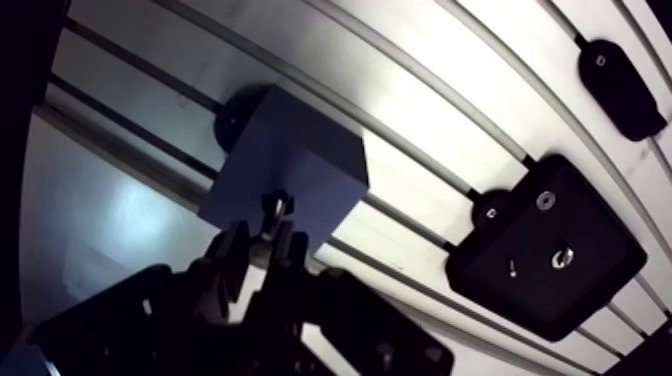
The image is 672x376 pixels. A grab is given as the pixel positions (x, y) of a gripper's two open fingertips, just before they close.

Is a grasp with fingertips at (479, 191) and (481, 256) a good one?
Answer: No

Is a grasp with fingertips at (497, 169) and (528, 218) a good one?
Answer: Yes

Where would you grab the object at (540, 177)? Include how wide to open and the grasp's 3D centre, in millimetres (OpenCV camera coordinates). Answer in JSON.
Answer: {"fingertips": [[492, 315], [513, 297]], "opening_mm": 30, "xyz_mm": [173, 110, 351]}

